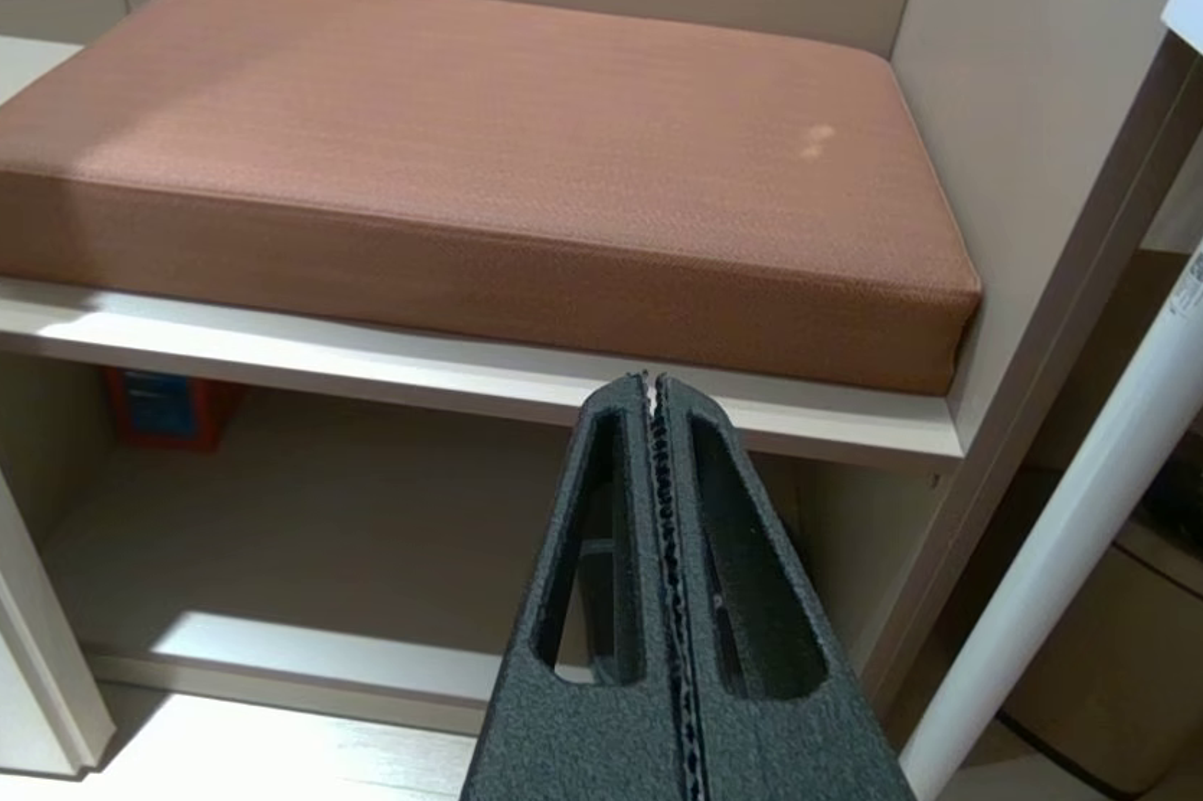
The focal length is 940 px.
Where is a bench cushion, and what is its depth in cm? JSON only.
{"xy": [372, 154], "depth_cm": 63.5}
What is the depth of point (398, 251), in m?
0.604
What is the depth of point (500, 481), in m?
1.032
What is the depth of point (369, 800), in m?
0.835
